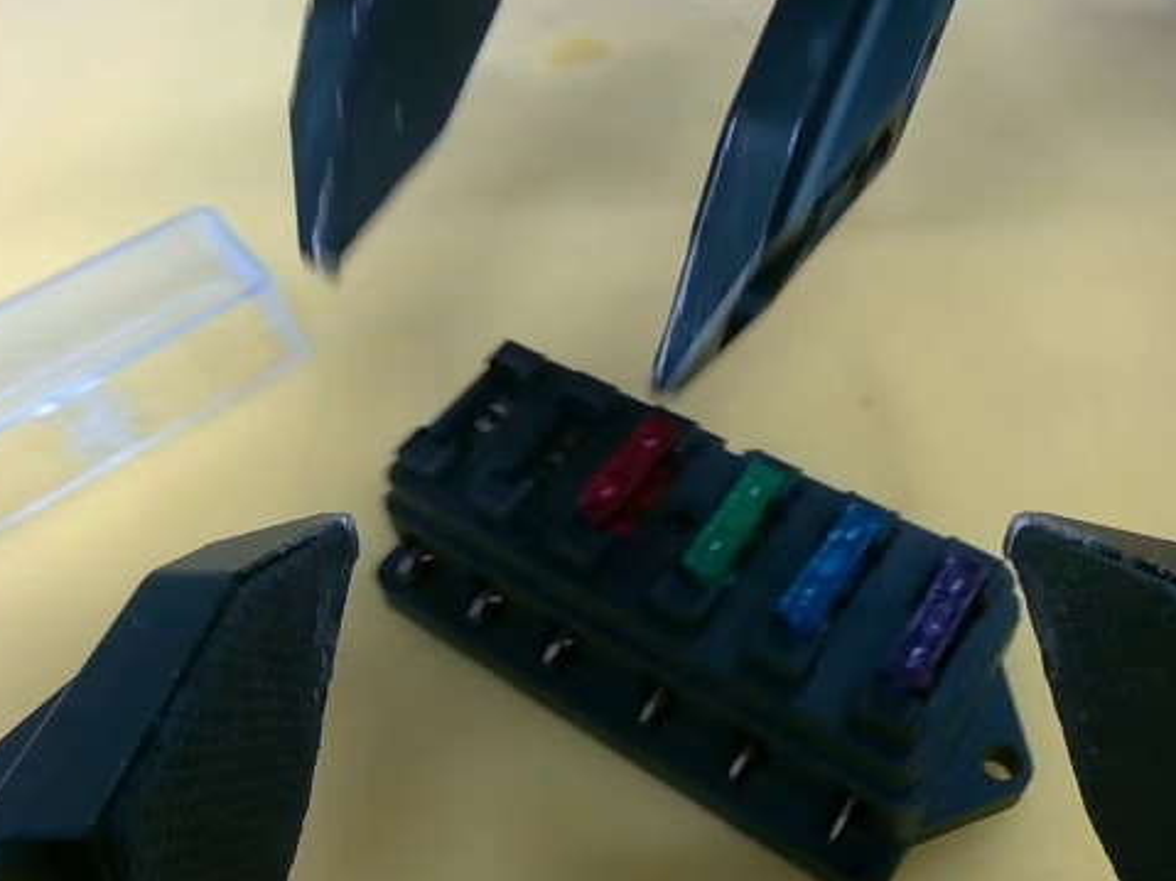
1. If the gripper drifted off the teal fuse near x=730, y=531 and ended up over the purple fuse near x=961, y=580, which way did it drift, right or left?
right
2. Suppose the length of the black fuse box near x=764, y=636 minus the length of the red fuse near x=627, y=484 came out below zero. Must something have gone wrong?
yes
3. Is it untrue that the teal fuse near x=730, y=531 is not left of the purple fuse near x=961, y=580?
yes
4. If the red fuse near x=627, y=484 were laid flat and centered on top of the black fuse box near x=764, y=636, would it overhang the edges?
no
